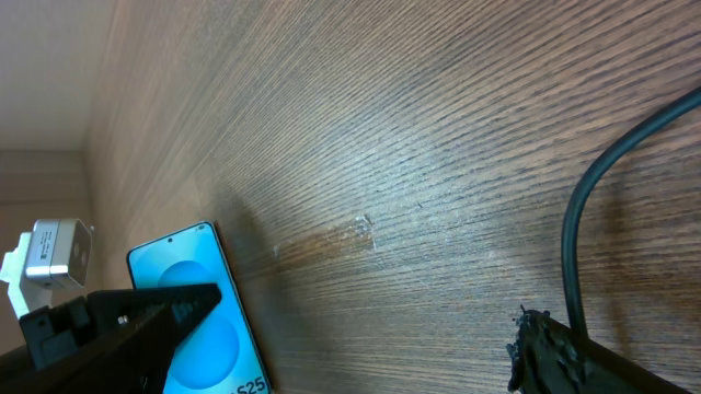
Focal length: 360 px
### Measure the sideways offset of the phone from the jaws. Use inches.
3.6 in to the left

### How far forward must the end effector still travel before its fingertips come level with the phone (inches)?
~4.0 in

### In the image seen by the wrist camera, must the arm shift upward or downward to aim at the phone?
Down

